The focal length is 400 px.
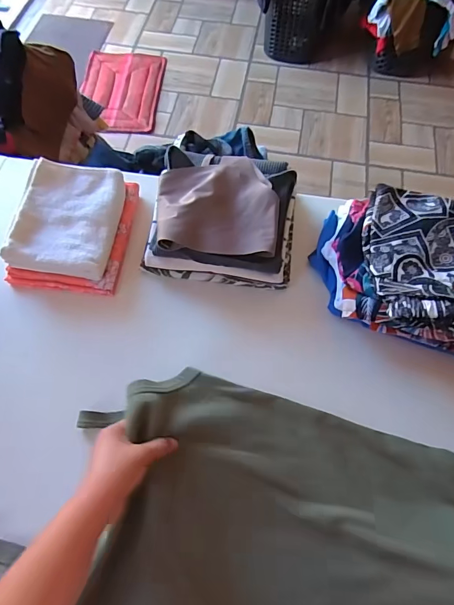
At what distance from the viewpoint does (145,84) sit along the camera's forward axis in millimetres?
1947

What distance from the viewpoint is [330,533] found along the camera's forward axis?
470mm

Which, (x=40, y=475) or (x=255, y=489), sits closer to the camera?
(x=255, y=489)

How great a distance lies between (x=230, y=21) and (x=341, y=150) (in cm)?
106.6

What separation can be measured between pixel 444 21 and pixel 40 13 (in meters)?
2.114

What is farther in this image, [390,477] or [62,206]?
[62,206]

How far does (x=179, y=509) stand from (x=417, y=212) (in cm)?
49.9

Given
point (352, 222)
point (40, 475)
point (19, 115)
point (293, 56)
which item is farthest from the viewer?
point (293, 56)

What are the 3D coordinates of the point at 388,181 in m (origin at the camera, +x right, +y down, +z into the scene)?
(0.699, -0.525, 1.733)

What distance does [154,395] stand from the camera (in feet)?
1.584

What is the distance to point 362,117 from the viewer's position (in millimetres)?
1865

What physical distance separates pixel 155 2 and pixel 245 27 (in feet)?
1.866

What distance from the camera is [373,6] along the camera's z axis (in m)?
1.710

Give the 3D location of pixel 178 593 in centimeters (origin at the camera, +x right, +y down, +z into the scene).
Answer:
(-5.4, 32.4, 44.5)

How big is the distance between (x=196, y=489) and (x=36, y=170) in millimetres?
522

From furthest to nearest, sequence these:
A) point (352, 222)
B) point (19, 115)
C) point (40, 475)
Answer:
point (19, 115), point (352, 222), point (40, 475)

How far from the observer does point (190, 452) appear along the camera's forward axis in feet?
1.557

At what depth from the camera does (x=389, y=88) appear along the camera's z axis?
1.984 m

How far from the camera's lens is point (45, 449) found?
0.530 metres

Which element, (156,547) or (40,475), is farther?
(40,475)

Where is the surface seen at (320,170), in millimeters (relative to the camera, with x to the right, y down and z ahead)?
(412, -579, 1754)

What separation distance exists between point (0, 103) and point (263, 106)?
131.2 cm

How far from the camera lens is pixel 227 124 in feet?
5.954
